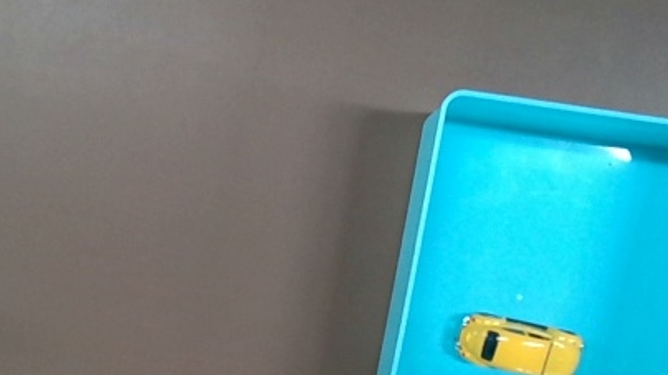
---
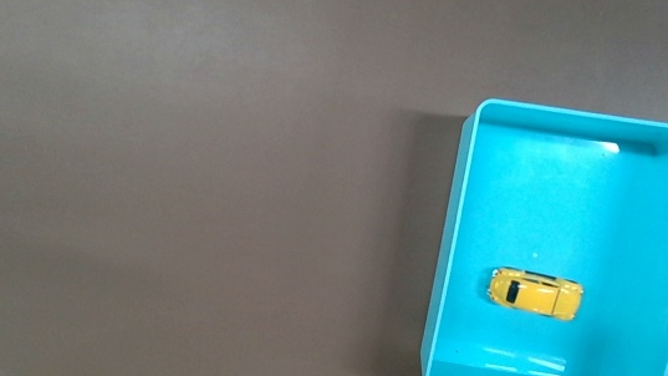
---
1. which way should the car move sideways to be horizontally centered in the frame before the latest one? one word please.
left
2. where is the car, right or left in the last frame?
right
